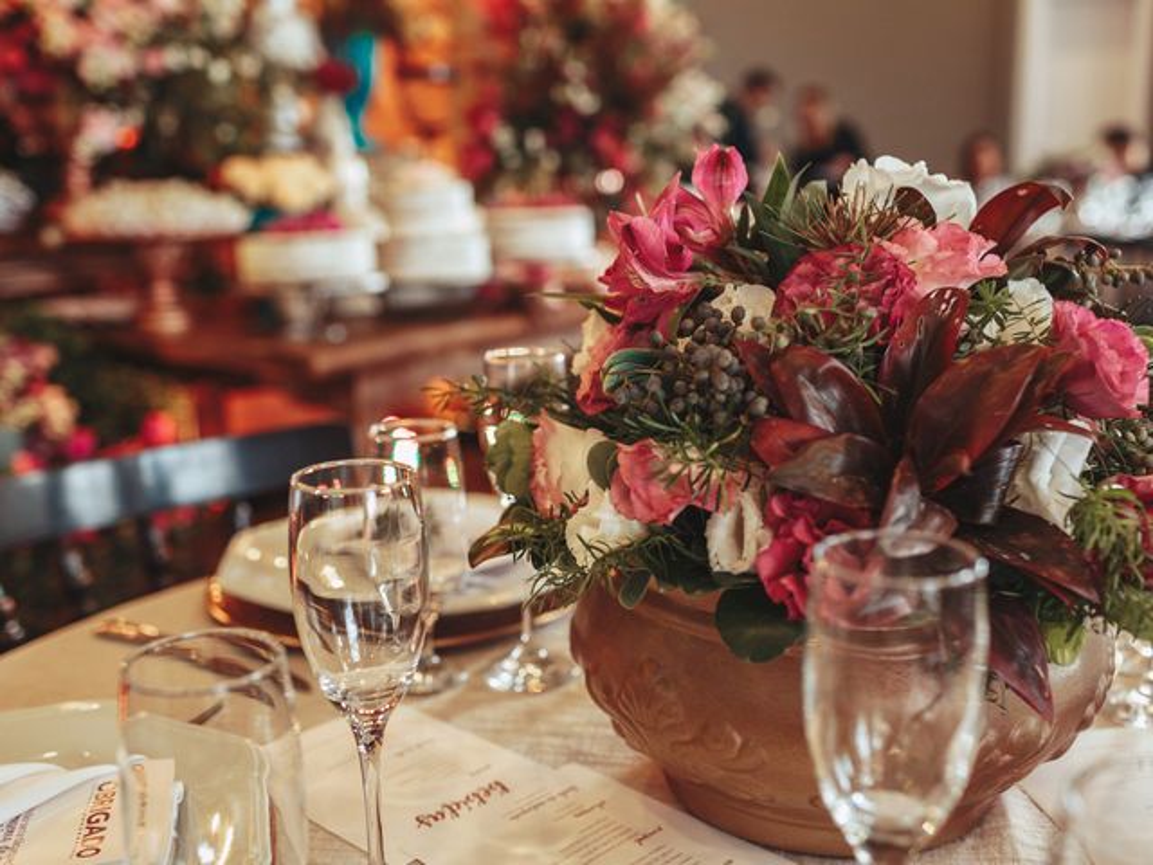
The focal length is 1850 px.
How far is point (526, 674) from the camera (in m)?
1.56
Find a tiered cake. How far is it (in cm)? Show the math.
Position in the image: (433, 227)
Edges: (402, 164), (462, 287)
Size in the image = sqrt((462 - 402)**2 + (287 - 164)**2) = 137 px
True size ~ 21.3 cm
Distance = focal length * true size / size in the image = 1850 * 21.3 / 137 = 287.6 cm
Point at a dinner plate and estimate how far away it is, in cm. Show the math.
Position in the image: (460, 619)
Edges: (211, 582), (553, 611)
Size in the image = sqrt((553 - 211)**2 + (611 - 582)**2) = 343 px
True size ~ 30.4 cm
Distance = focal length * true size / size in the image = 1850 * 30.4 / 343 = 164.0 cm
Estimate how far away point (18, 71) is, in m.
3.12
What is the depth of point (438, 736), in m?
1.49
